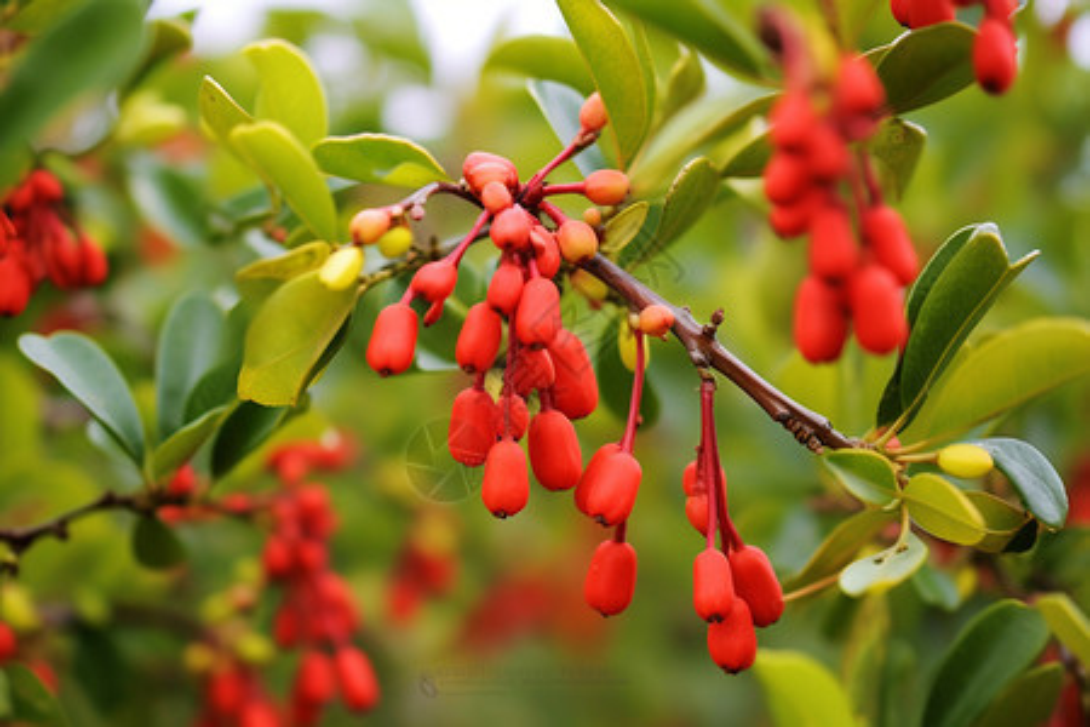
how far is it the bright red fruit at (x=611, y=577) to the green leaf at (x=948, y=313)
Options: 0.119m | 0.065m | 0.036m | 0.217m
0.065m
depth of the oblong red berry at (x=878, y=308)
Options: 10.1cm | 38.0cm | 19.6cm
19.6cm
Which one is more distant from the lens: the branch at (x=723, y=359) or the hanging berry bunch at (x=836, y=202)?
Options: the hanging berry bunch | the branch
the branch
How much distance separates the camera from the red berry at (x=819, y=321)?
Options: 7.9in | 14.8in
7.9in
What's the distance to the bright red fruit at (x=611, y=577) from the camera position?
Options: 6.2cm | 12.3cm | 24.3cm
24.3cm
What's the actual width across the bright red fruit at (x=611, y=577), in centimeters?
0.7cm
